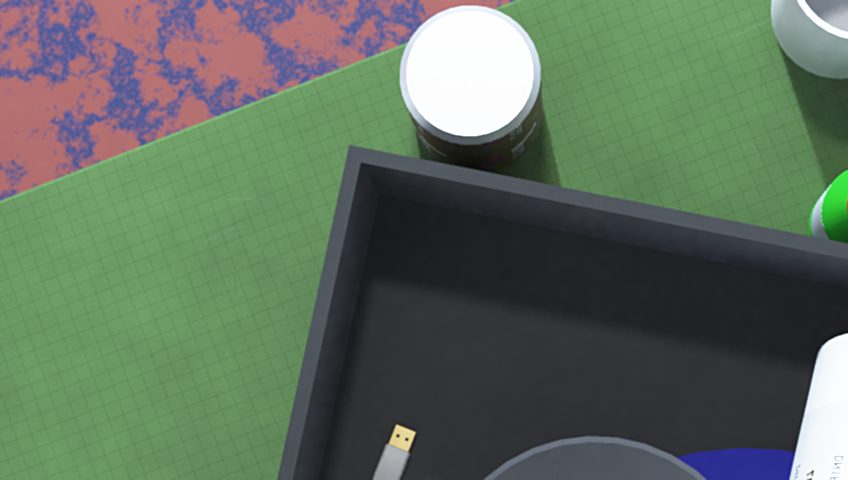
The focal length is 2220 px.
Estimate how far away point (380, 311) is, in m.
1.251
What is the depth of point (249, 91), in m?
2.173
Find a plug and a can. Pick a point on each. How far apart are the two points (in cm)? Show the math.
Plug: pixel (395, 455), depth ~ 123.3 cm
Can: pixel (473, 88), depth ~ 115.5 cm
Difference in the image plane ~ 20.3 cm
Depth difference = 123.3 - 115.5 = 7.8 cm
Distance = sqrt(difference in the image plane**2 + depth difference**2) = sqrt(20.3**2 + 7.8**2) = 21.7 cm
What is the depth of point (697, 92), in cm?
125.9
